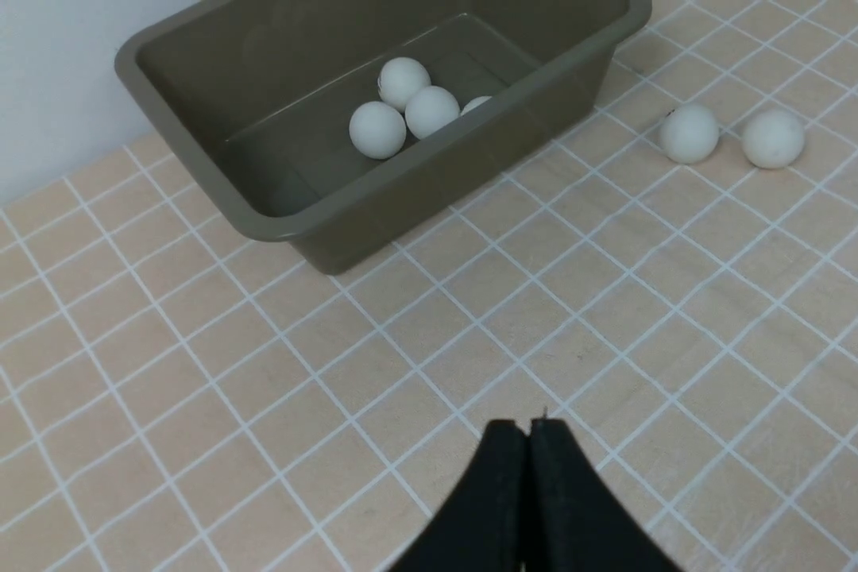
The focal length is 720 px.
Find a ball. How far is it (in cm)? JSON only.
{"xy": [774, 132], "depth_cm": 47.9}
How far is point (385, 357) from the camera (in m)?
0.44
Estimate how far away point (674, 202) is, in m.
0.49
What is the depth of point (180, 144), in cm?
42.3
